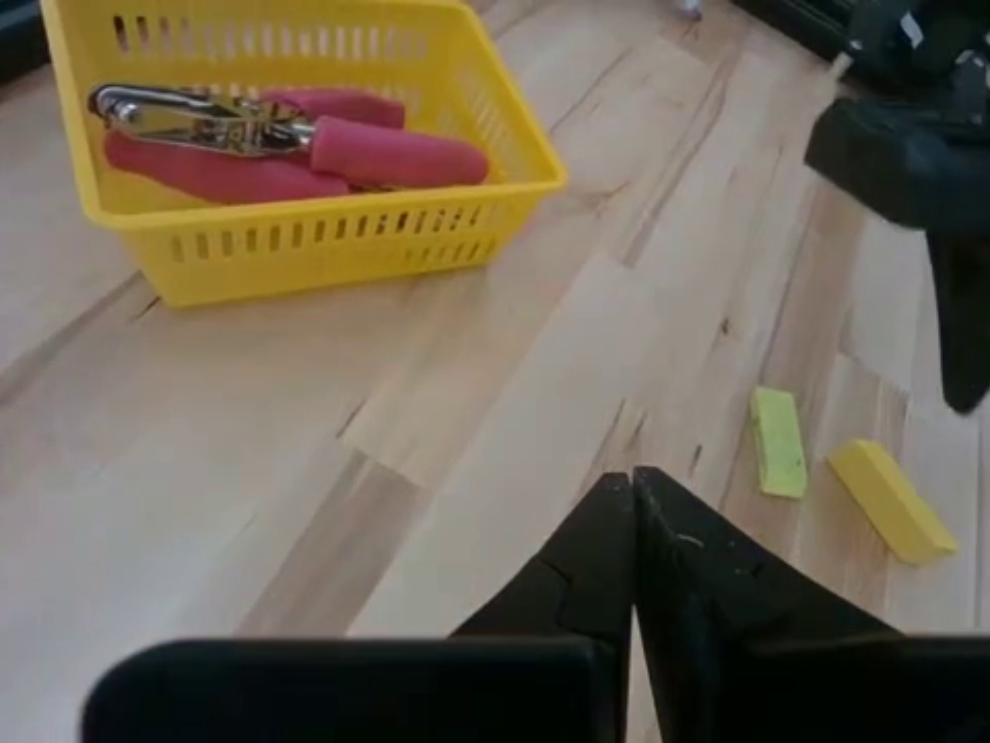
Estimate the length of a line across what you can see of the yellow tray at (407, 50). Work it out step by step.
True size ~ 15.3 cm
Edge pixels: (73, 152), (553, 152)
Apparent size = 553 - 73 = 480 px
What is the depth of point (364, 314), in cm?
26.0
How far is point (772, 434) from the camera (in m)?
0.291
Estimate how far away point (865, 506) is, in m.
0.291
